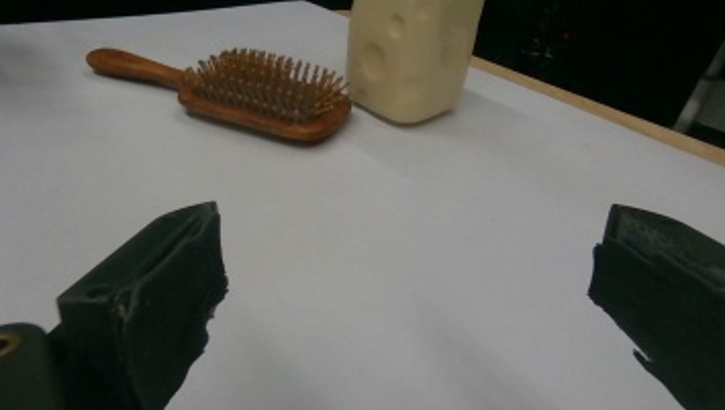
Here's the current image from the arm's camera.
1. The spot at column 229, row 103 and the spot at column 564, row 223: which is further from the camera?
The spot at column 229, row 103.
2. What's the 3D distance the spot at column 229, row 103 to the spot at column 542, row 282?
243 mm.
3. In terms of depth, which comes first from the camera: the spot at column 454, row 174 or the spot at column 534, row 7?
The spot at column 454, row 174.
